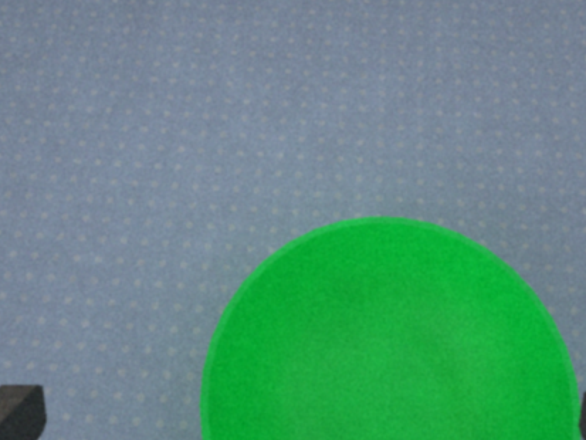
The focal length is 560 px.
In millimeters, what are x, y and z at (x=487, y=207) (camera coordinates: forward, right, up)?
(291, 101, 6)

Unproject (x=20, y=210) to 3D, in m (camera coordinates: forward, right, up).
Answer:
(0.297, -0.140, 0.005)

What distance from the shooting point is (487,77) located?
0.319 m

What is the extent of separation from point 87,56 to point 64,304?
0.476ft

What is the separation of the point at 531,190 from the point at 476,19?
0.371 ft

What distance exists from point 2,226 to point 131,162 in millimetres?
72

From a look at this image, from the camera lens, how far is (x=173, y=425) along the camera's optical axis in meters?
0.256

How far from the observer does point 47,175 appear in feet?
0.997

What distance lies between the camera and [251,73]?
324 millimetres

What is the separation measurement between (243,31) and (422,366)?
8.39 inches

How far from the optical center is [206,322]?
27.3 centimetres

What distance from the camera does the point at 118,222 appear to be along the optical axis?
0.293 metres

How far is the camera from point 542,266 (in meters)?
0.278

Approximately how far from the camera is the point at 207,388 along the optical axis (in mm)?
214

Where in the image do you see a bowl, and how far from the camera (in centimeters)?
(388,368), 25.9 centimeters
